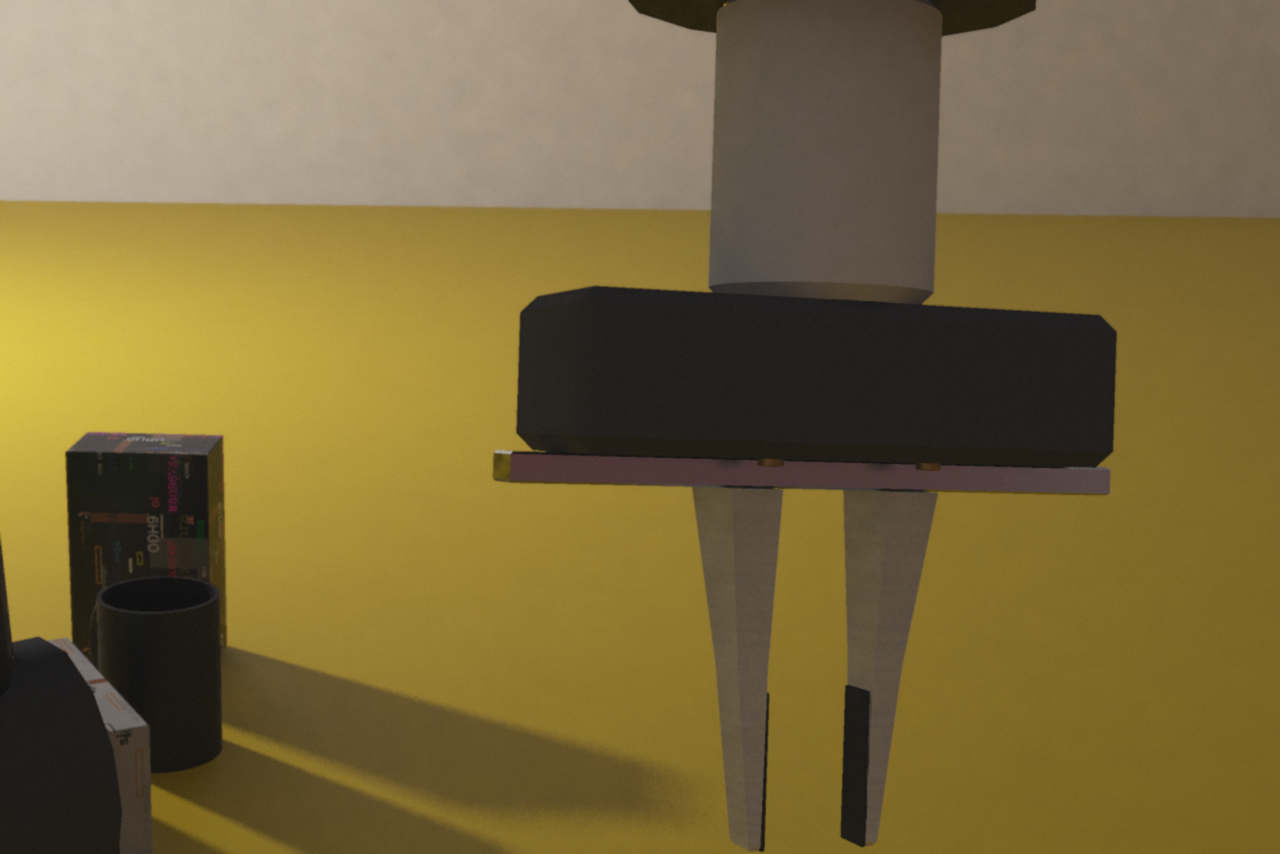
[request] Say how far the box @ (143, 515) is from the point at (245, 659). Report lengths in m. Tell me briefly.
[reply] Around 0.14 m.
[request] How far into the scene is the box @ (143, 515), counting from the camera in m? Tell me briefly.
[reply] Its depth is about 1.43 m.
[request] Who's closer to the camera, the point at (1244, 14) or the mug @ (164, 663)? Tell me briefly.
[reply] The mug @ (164, 663) is nearer the lens.
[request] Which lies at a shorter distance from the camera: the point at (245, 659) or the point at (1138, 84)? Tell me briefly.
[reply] I'd say the point at (245, 659).
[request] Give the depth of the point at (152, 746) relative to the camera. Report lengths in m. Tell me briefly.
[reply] Maybe 1.28 m.
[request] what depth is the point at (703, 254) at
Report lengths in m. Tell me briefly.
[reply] Close to 3.68 m.
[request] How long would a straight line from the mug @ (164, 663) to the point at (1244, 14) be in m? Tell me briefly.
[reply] It's about 3.74 m.
